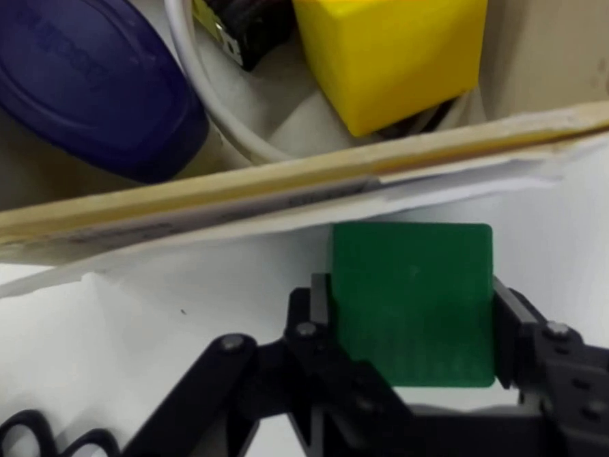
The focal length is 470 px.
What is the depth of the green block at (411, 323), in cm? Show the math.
Actual size ≈ 5.2 cm
Opposite edges: (411, 223), (411, 386)
Size in pixels = 386 − 223 = 163 px
Depth = focal length × actual size / size in pixels = 470 × 5.2 / 163 = 15.0 cm
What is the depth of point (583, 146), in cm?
9.9
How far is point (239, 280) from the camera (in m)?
0.191
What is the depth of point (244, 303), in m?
0.190
